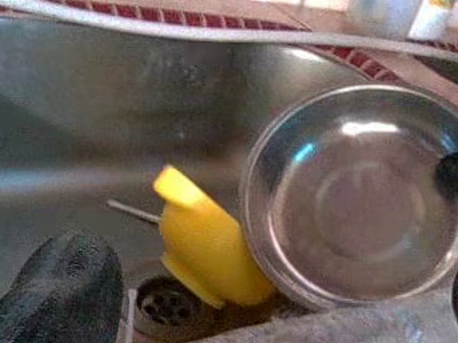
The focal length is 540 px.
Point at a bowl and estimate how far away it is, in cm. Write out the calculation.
Pixel: (362, 196)
Opposite edges: (241, 213), (434, 181)
Size in pixels = sqrt((434 - 241)^2 + (213 - 181)^2) = 196 px
Real size: about 12.7 cm
Depth = focal length * real size / size in pixels = 540 * 12.7 / 196 = 35.0 cm
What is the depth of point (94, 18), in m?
0.39
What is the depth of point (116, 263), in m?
0.10
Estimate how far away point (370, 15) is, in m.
0.51
